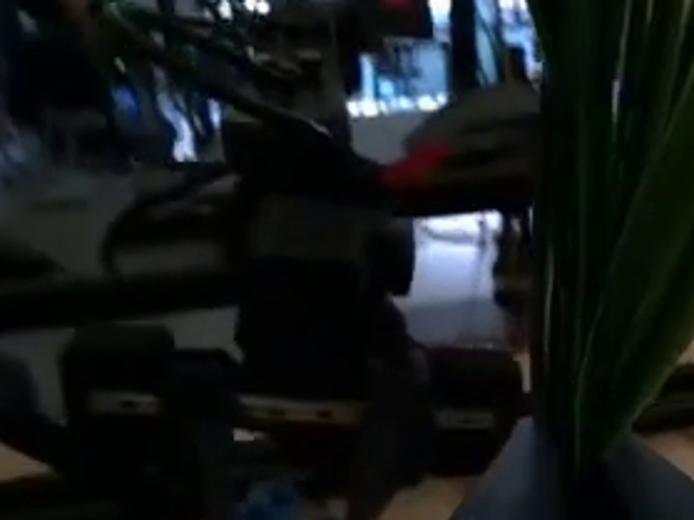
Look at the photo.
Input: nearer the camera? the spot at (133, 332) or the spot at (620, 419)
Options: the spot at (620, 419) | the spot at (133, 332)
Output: the spot at (620, 419)
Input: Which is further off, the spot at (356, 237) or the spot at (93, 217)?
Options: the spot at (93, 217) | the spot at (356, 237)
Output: the spot at (93, 217)
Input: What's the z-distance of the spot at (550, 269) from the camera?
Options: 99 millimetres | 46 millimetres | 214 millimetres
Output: 99 millimetres
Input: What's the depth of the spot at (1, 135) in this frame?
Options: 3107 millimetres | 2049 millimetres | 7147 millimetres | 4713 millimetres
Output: 4713 millimetres
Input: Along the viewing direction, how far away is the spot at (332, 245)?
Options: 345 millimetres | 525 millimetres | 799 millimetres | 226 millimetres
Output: 345 millimetres
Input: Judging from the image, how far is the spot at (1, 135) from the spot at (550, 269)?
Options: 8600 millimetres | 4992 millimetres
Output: 4992 millimetres
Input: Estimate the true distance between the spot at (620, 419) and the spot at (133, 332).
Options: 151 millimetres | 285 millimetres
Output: 285 millimetres
